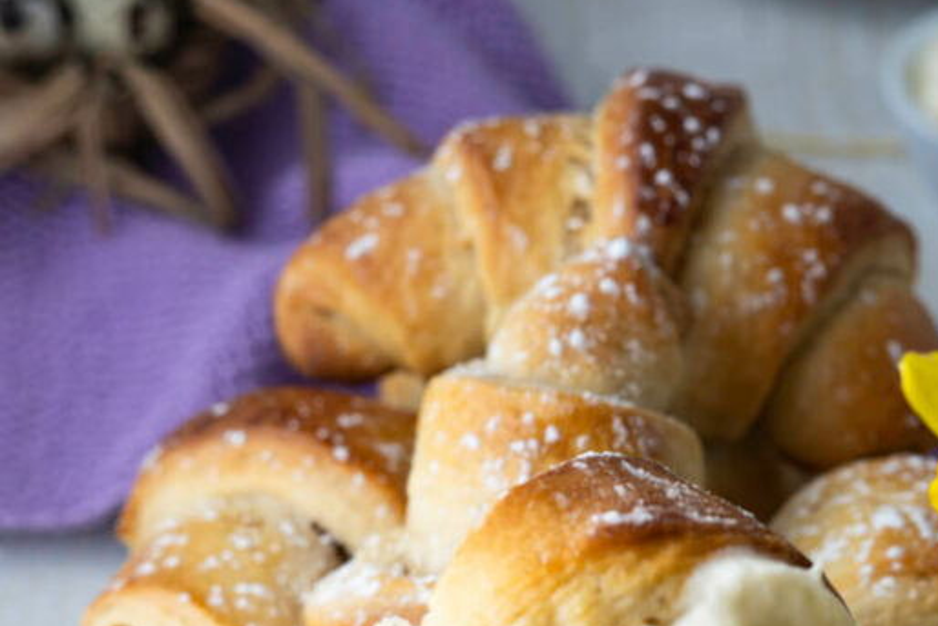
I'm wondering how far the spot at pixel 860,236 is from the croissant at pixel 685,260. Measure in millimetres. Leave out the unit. 36
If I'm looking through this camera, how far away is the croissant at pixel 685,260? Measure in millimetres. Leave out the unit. 544
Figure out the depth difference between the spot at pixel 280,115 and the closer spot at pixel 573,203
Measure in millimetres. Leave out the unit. 190
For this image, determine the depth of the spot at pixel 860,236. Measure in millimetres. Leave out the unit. 551
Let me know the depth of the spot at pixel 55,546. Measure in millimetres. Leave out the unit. 644
